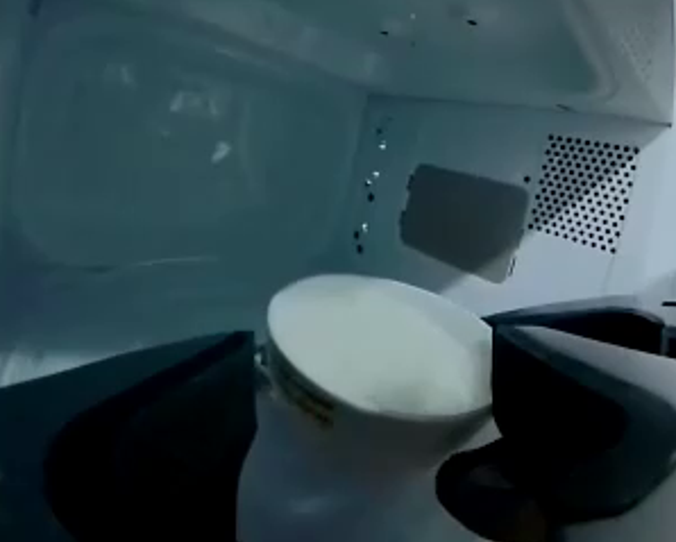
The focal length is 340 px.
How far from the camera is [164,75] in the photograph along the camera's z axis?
0.20 meters

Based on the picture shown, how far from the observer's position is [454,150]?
24.1 cm

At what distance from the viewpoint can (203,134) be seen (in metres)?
0.23

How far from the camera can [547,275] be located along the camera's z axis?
198 millimetres

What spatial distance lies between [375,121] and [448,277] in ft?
0.53

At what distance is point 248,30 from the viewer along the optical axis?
19.1cm

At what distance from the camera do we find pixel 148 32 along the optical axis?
0.579ft

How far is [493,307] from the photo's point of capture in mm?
230

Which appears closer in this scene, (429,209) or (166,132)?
(166,132)

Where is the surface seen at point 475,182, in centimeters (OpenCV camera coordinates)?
(10.0, -6.1, 23.2)

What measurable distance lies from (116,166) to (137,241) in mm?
58

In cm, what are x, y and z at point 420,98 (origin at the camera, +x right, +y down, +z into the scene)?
(7.0, -14.5, 26.0)

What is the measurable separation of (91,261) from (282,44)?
0.693 feet

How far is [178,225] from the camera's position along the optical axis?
256 mm

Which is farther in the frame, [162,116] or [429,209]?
[429,209]

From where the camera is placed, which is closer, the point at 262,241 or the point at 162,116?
the point at 162,116

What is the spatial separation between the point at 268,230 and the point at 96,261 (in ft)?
0.46
